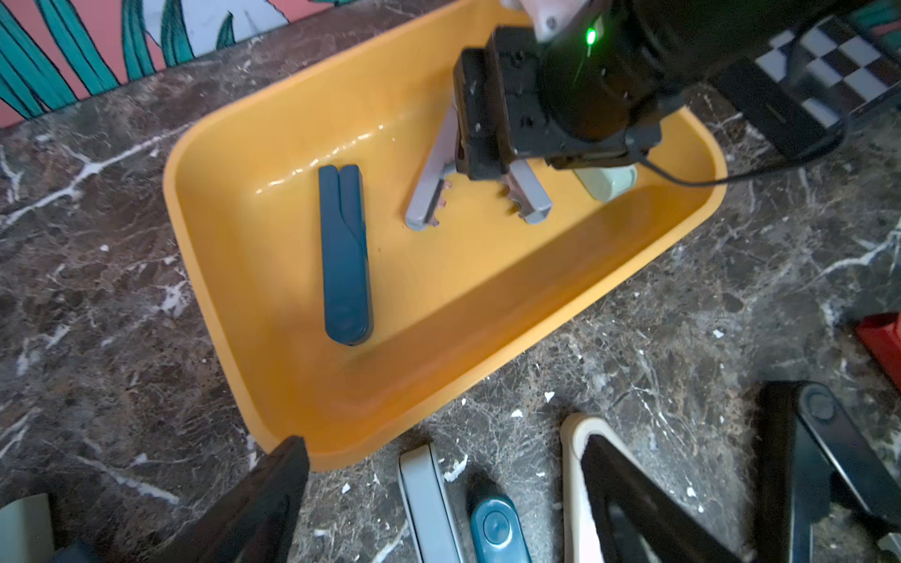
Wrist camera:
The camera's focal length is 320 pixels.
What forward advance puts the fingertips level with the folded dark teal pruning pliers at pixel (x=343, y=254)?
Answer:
About 16.3 centimetres along the axis.
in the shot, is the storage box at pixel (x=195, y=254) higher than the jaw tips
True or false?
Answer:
True.
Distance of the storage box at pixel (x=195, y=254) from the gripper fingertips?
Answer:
19.6 centimetres, roughly.
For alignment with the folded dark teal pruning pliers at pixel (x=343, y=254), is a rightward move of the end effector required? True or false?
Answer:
false
